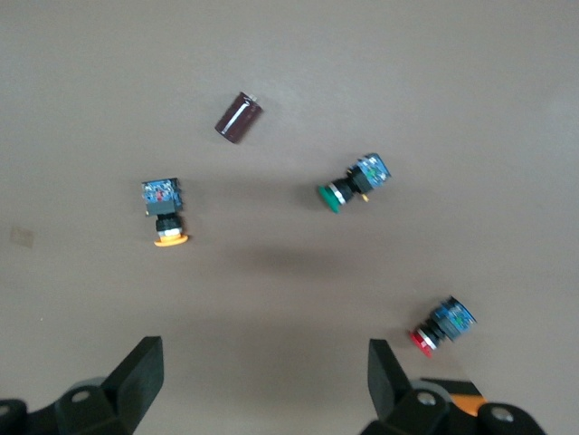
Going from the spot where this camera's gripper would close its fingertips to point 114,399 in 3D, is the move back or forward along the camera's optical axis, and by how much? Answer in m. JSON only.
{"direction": "back", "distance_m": 0.052}

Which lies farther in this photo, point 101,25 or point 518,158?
point 518,158

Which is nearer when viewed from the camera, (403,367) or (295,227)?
(295,227)

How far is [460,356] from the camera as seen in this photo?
1.570 ft

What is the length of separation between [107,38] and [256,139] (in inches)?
7.91

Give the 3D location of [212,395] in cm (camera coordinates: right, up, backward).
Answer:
(-11.3, -25.1, -49.5)

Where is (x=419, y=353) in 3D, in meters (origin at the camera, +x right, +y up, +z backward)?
(0.175, -0.185, -0.478)

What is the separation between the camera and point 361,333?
1.547 ft

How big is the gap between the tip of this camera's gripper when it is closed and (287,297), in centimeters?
30.0

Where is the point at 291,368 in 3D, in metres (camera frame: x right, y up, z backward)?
(0.000, -0.207, -0.484)

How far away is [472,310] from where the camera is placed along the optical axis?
1.520ft

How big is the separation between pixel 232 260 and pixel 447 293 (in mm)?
285

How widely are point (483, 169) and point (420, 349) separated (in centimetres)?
25.0

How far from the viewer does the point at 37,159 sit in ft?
1.388

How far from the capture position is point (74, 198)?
0.433 m

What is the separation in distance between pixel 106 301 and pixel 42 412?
0.398 m

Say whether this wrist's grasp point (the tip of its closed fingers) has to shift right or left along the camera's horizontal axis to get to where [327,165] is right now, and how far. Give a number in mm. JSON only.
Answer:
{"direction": "right", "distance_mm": 53}

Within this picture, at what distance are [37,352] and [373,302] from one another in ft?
1.531

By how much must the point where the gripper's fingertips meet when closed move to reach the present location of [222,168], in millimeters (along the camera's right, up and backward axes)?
(-74, 121, -260)

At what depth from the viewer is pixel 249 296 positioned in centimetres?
46.1

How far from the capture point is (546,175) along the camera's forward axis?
0.423 metres

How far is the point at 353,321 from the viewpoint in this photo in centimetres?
46.8

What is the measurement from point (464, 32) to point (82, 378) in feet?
2.171

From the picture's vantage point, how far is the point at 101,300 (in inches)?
18.25

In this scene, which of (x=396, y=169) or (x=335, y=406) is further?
(x=335, y=406)
